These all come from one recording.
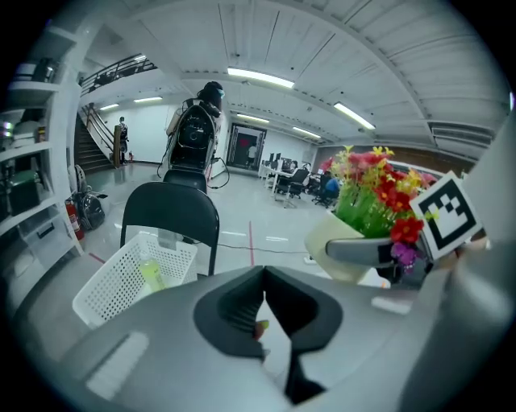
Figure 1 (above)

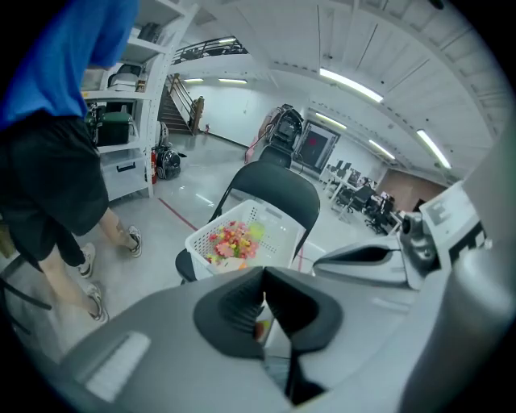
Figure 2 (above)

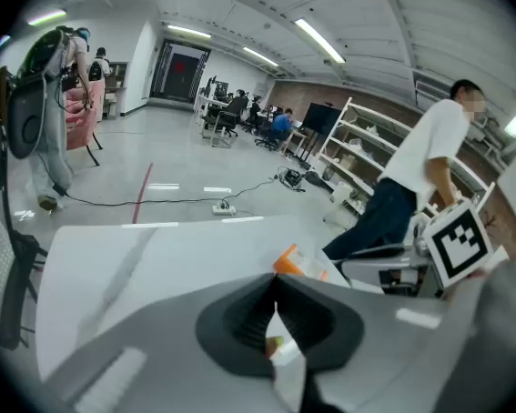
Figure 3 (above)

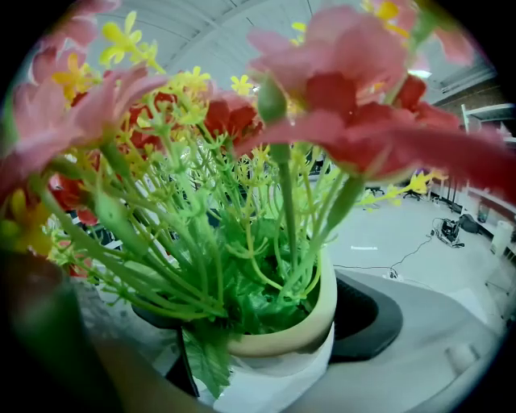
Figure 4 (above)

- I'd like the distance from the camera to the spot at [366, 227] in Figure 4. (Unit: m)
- It's roughly 1.35 m from the lens.
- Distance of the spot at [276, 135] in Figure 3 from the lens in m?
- Approximately 3.41 m.
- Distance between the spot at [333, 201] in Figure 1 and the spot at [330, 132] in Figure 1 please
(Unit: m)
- That's roughly 3.02 m.
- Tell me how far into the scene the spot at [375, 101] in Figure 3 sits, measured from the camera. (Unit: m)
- It's roughly 2.03 m from the lens.
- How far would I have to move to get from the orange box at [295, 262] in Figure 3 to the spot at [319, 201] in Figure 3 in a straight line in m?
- Somewhere around 1.97 m.
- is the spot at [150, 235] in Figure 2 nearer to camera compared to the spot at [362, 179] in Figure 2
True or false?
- True.
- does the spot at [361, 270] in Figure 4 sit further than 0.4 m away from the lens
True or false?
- True.
